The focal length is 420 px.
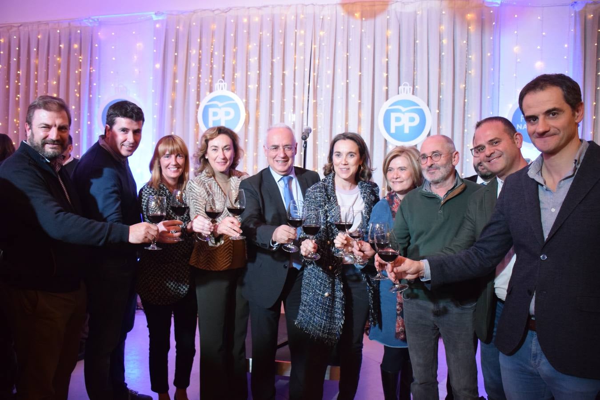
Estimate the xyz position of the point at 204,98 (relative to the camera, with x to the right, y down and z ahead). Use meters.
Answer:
(-1.35, -1.43, 5.95)

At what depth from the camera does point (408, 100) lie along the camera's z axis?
5473 mm

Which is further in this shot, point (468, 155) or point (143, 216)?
point (468, 155)

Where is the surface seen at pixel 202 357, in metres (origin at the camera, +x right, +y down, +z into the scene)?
(-0.63, 1.02, 2.74)

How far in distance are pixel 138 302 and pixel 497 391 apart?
15.6ft

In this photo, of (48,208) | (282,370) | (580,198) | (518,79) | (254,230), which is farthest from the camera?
(518,79)

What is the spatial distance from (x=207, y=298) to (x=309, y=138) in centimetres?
349

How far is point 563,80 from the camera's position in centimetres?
156

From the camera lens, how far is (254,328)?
2.71 meters

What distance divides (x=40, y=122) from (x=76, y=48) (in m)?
4.89

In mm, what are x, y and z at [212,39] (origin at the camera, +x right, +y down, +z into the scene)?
(-1235, -2253, 5934)

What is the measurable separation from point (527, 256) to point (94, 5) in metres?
6.79

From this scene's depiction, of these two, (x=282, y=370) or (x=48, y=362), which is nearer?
(x=48, y=362)

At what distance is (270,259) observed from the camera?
2.68 meters

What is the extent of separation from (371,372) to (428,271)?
2069 mm

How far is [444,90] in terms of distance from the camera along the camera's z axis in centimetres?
543

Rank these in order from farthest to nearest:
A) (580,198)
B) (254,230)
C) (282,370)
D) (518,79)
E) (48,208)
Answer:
(518,79) → (282,370) → (254,230) → (48,208) → (580,198)

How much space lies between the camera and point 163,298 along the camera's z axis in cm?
271

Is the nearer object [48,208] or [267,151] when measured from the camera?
[48,208]

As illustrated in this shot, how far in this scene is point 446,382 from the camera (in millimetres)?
3396

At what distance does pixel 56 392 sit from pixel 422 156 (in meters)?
2.41

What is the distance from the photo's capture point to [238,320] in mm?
2824

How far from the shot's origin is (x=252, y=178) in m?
2.77
